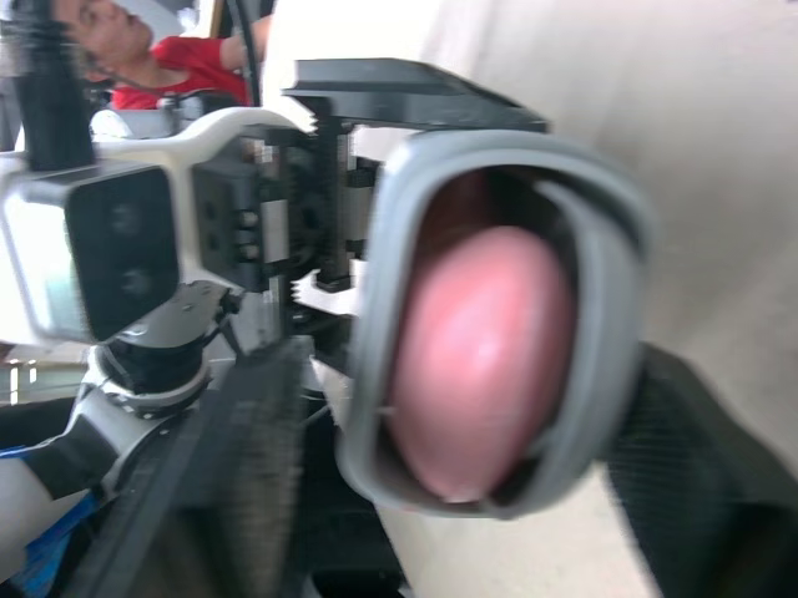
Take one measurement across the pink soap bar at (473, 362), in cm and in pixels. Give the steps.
Actual size ≈ 2.4 cm
Edges: (399, 343), (561, 385)
Apparent size = sqrt((561 - 399)^2 + (385 - 343)^2) = 167 px
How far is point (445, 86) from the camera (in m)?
0.100
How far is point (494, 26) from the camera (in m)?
0.242
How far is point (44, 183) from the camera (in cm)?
10.1
